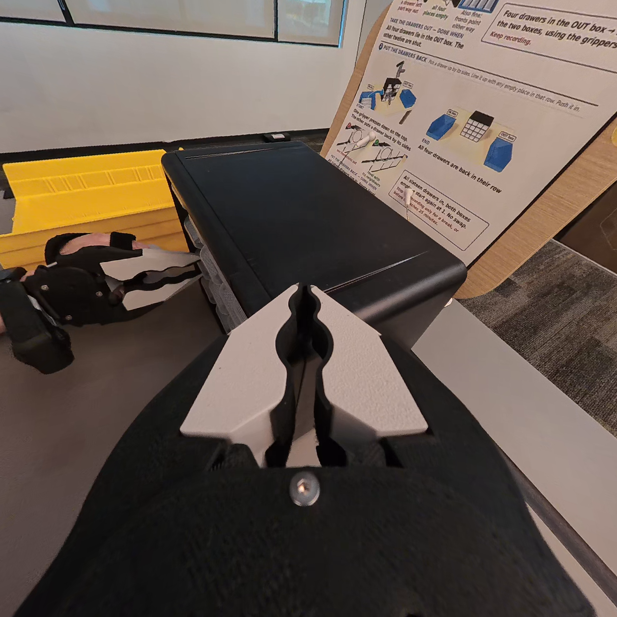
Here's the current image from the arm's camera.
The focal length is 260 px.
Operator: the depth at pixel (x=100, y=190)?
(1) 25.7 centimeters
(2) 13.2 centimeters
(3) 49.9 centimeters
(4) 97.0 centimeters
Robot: 3
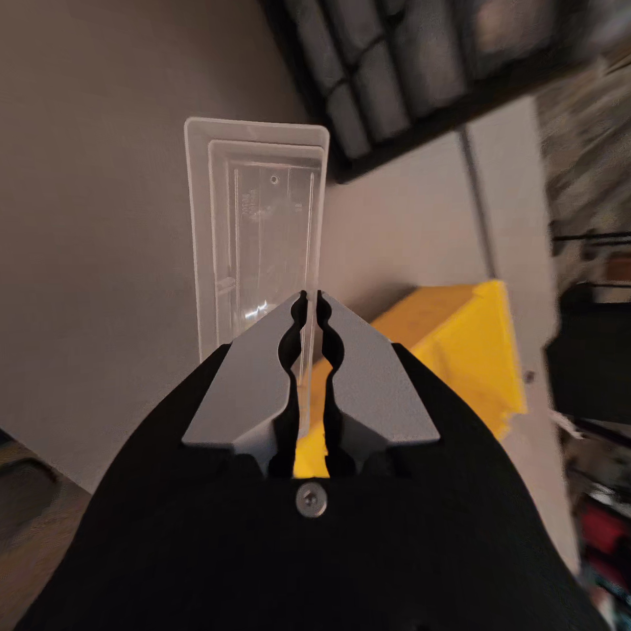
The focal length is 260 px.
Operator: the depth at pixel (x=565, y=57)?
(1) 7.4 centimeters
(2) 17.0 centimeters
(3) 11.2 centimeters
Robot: 3
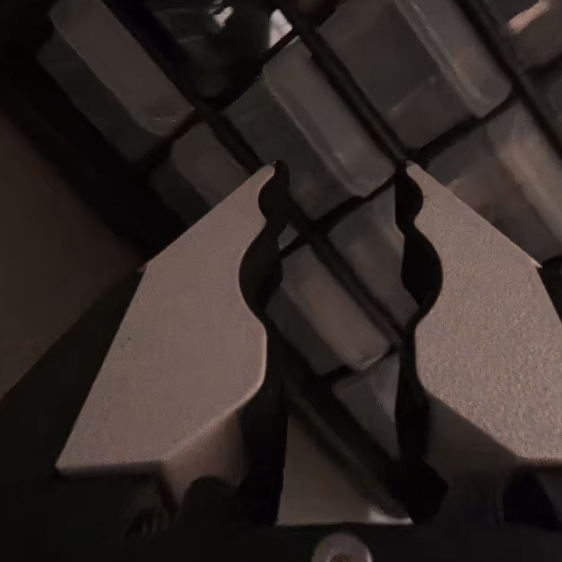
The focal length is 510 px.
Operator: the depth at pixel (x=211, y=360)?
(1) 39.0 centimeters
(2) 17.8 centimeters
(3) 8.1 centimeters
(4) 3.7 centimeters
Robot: 3
